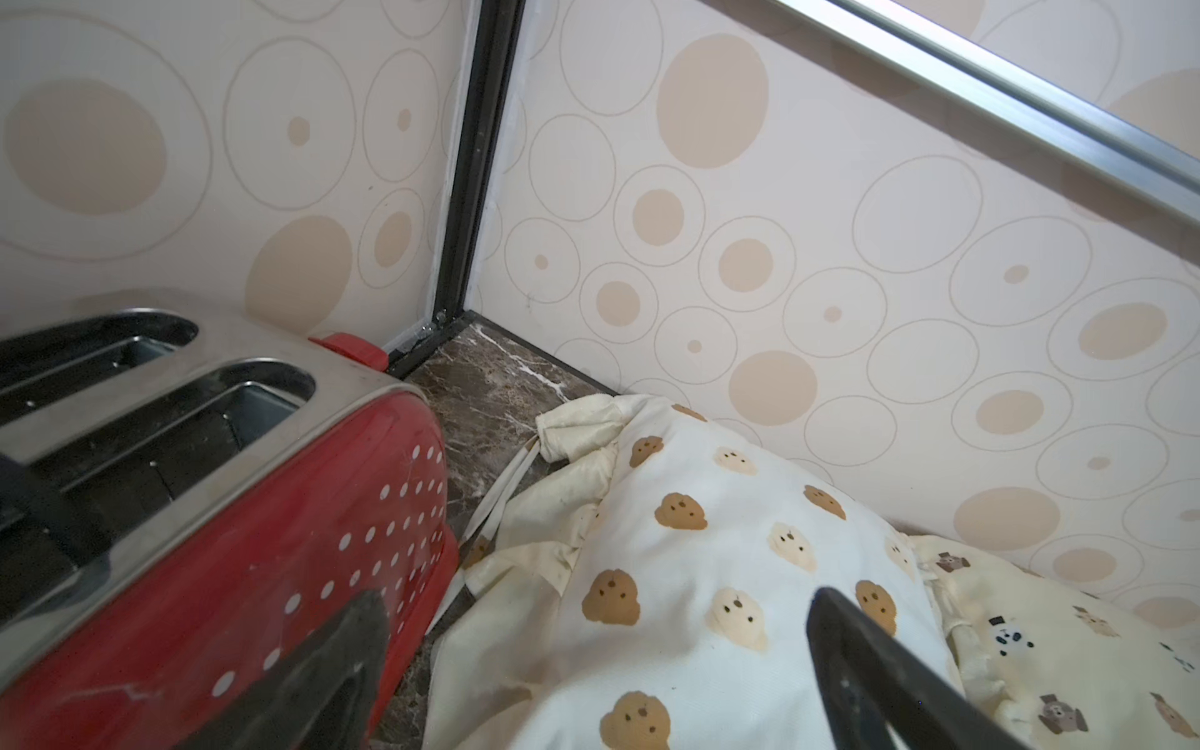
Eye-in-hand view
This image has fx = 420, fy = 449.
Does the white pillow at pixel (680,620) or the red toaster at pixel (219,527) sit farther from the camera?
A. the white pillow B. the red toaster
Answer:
A
